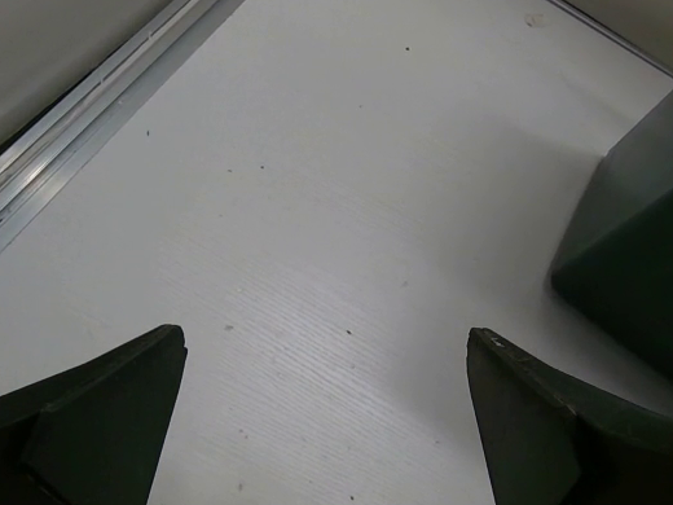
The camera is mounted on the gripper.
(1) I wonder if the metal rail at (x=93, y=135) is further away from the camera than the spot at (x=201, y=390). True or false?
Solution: true
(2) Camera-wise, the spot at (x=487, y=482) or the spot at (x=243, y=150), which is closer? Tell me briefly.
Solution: The spot at (x=487, y=482) is nearer the lens.
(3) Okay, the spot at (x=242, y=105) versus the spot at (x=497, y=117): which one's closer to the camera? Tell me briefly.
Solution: The closer one is the spot at (x=242, y=105).
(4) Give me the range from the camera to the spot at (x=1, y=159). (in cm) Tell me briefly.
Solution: About 39.7 centimeters from the camera.
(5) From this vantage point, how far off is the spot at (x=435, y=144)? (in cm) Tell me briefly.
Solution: The spot at (x=435, y=144) sits about 48.3 centimeters away.
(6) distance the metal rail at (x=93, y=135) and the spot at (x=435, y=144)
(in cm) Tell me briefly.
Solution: The distance is about 29.5 centimeters.
